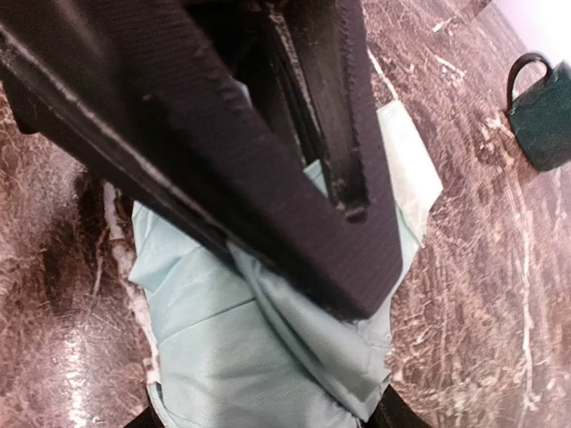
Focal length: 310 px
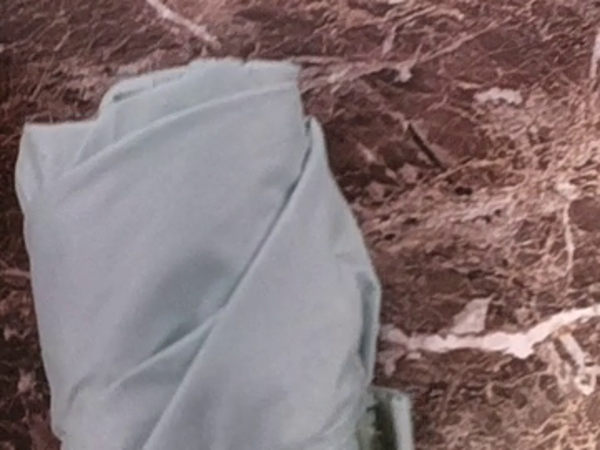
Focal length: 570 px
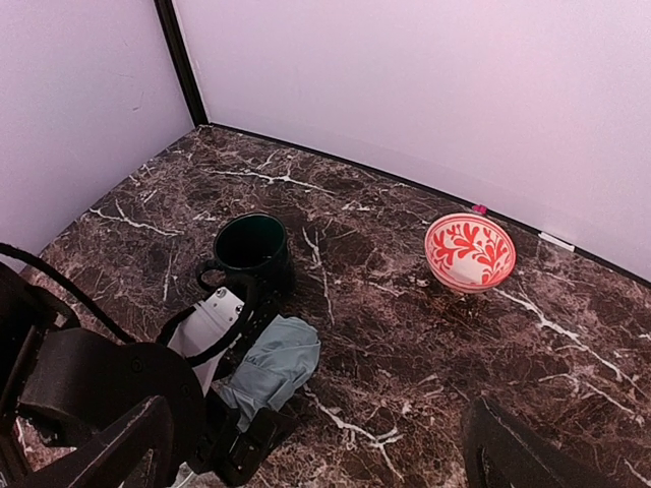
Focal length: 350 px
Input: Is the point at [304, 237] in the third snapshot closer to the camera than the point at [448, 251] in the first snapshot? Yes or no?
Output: no
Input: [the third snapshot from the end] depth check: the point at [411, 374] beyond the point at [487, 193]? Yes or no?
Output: no
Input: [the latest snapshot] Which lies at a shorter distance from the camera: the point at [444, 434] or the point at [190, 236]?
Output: the point at [444, 434]
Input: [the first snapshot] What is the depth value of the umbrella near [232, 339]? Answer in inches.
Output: approximately 1.8 inches
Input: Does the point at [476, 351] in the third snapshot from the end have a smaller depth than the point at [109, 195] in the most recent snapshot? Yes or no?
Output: yes
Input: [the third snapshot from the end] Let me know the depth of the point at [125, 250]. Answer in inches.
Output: approximately 4.0 inches
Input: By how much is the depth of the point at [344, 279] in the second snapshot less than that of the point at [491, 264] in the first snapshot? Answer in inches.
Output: 2.7 inches
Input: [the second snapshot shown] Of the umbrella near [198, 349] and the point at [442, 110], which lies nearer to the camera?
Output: the umbrella near [198, 349]
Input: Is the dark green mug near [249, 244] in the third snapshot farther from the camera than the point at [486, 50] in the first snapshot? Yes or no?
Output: yes
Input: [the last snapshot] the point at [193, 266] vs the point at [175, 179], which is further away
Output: the point at [175, 179]
